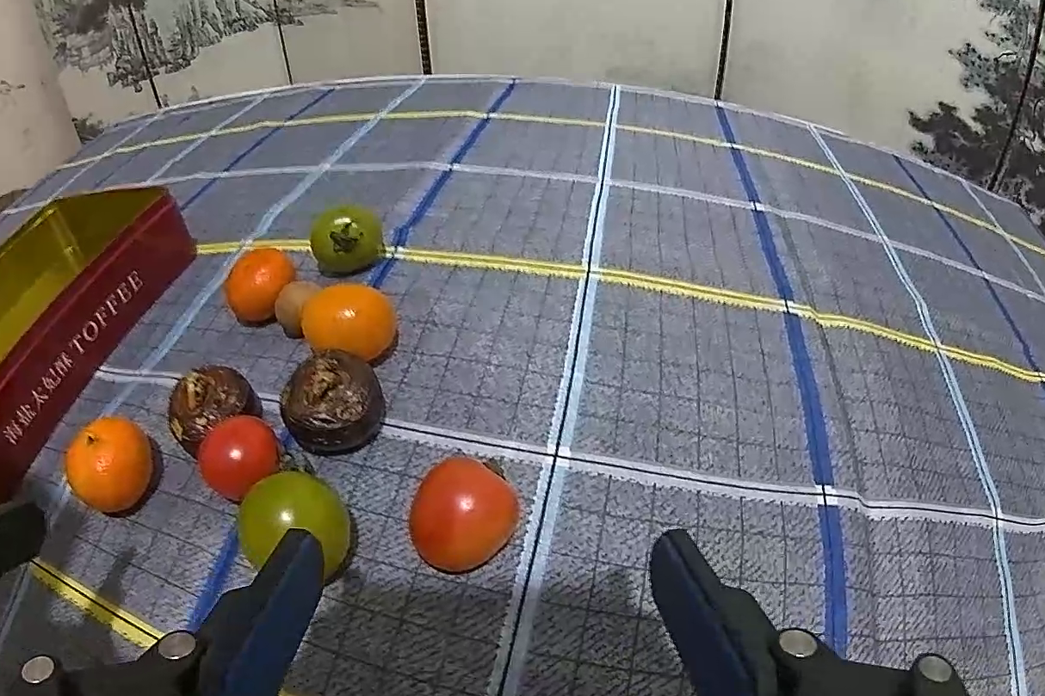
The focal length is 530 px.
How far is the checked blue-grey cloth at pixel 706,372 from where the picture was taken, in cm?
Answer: 21.0 centimetres
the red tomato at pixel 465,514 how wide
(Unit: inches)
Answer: 1.4 inches
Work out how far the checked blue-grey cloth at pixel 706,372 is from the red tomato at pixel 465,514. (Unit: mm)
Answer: 125 millimetres
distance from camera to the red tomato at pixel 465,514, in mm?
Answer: 147 millimetres
